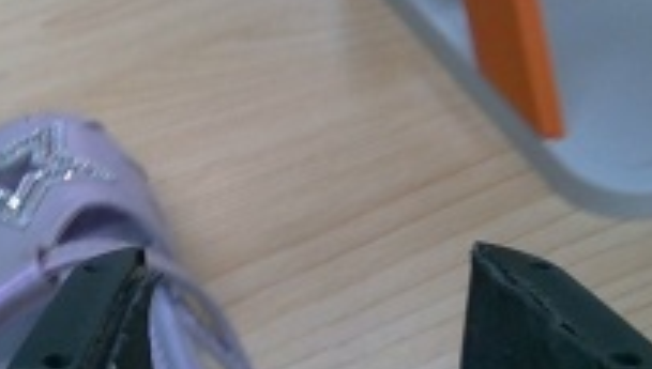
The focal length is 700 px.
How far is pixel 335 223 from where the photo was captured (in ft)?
0.73

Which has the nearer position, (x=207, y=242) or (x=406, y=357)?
(x=406, y=357)

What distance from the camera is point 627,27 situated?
260 millimetres

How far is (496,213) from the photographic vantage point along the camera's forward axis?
22.2cm

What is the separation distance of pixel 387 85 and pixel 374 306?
92 mm

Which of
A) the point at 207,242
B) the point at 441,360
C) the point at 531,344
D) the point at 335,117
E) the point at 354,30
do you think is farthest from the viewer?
the point at 354,30

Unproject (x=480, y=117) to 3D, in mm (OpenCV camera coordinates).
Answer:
(51, -22, 248)

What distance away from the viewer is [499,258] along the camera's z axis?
97 mm

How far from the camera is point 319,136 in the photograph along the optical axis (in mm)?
246

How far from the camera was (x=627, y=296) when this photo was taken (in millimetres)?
201

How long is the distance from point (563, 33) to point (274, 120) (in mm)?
104

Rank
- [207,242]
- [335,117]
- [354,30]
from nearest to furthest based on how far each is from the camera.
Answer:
[207,242], [335,117], [354,30]

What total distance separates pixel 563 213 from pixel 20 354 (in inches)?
7.18

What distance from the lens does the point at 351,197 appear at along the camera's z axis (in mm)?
228

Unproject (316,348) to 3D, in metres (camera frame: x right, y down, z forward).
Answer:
(-0.003, 0.046, 0.194)

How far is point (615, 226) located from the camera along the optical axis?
217mm

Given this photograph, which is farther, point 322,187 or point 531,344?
point 322,187

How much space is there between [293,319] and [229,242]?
35mm

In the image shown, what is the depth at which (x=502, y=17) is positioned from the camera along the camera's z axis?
0.22 metres

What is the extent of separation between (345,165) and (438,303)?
59 mm

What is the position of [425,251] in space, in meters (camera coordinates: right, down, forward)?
(0.029, 0.021, 0.213)

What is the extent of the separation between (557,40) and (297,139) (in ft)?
0.31

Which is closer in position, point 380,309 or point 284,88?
point 380,309
